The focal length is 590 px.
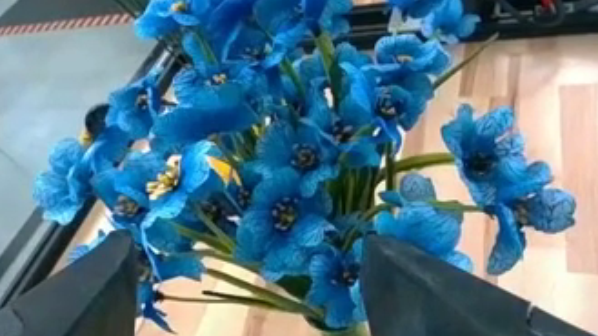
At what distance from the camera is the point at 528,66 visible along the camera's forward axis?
2.068 feet

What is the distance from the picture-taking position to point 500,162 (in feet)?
0.583

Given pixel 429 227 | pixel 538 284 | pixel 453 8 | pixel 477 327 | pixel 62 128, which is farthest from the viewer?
pixel 62 128

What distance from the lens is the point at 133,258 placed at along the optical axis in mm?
92

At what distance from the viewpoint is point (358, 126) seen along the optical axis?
19.3 centimetres

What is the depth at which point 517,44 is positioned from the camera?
661 mm

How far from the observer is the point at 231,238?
0.199 meters

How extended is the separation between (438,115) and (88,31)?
2822 millimetres

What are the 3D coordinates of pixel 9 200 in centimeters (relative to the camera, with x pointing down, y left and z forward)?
(12.8, 110.7, 211.4)

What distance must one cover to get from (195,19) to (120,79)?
8.347 feet

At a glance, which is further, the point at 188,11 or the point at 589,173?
the point at 589,173

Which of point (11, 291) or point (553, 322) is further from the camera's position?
point (11, 291)

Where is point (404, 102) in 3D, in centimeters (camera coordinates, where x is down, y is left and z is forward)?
(-2.1, -3.3, 19.7)

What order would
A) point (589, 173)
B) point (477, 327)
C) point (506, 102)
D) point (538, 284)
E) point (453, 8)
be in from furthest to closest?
point (506, 102) → point (589, 173) → point (538, 284) → point (453, 8) → point (477, 327)

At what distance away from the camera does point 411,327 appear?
88 mm

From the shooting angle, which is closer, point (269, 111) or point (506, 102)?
point (269, 111)

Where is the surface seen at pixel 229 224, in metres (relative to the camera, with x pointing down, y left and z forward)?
(0.019, 0.024, 0.201)

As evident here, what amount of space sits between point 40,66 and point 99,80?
492 mm

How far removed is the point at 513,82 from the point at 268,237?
0.486 metres

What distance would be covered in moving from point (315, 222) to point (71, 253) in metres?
0.451

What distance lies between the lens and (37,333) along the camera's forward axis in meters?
0.063

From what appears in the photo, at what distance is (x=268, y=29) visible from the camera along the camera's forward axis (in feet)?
0.670

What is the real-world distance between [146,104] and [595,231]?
377mm
